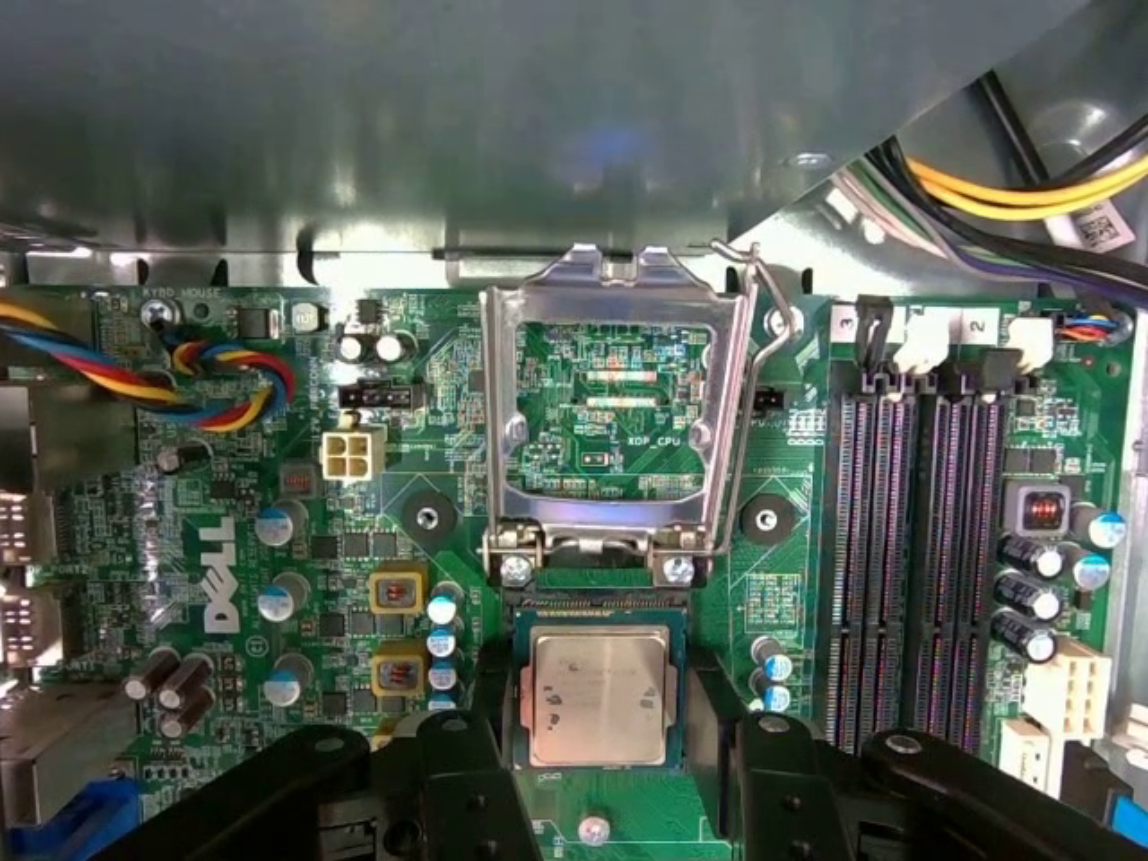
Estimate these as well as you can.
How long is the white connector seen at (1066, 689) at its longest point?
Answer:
Around 2.2 cm.
